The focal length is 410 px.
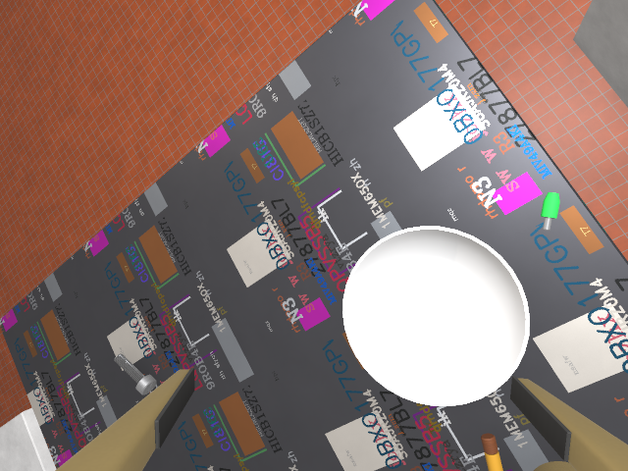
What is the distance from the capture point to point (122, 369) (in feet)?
1.775

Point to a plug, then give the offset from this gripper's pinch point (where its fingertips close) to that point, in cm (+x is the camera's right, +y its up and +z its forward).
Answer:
[549, 209], offset (18.5, 6.2, 22.5)

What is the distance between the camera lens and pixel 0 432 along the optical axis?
144.5 centimetres

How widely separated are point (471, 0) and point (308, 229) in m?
0.922

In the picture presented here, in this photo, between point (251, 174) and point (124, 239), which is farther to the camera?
point (124, 239)

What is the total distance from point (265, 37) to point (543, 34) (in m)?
0.760

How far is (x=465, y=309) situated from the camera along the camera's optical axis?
0.371 metres

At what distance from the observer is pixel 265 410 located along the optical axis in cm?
45.9

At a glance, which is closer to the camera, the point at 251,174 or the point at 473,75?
the point at 473,75

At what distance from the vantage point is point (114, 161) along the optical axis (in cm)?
149.9

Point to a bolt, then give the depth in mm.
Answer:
(136, 375), 511 mm

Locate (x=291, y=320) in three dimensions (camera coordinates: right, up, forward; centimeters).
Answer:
(-2.4, -9.3, 44.3)

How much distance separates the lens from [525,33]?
3.207 feet

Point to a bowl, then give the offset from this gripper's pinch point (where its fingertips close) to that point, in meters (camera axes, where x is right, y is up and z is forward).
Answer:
(436, 316), offset (0.104, -0.035, 0.269)

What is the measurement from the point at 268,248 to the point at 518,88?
33.47 inches

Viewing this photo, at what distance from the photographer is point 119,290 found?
1.771ft

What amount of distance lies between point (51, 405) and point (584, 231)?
0.710 m

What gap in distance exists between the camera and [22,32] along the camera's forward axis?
66.10 inches

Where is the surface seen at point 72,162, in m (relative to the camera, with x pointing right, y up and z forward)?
(-0.944, 0.285, 1.584)

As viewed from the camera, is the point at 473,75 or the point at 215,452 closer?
the point at 473,75
